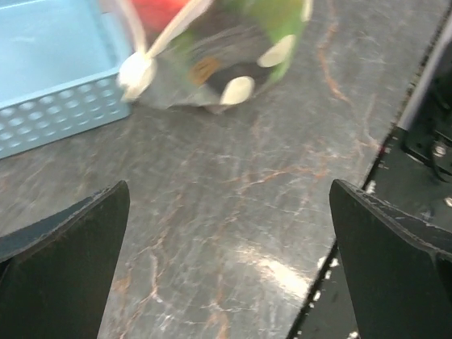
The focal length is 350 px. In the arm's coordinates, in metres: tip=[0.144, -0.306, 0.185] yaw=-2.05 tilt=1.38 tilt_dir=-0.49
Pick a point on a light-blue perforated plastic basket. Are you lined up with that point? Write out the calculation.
Light-blue perforated plastic basket: at (8, 50)
Going straight down, the gripper lands at: (211, 263)
Offset right in the image ≈ -0.224 m
Offset up in the image ≈ 0.212 m
Image right, in the arm's axes = (cos(yaw), sin(yaw)) = (cos(-2.05), sin(-2.05)) = (-0.461, -0.887)
Image up, in the arm's axes = (-sin(yaw), cos(yaw)) = (0.887, -0.461)
Move = offset right × image right + offset up × image up = -0.224 × (-0.461, -0.887) + 0.212 × (0.887, -0.461) = (0.291, 0.101) m
Target = tip + move = (0.144, -0.306) + (0.291, 0.101) = (0.435, -0.205) m
Distance to move = √(0.291² + 0.101²) = 0.308 m
Lined up (within 0.02 m)? 0.308 ≥ 0.02, so no
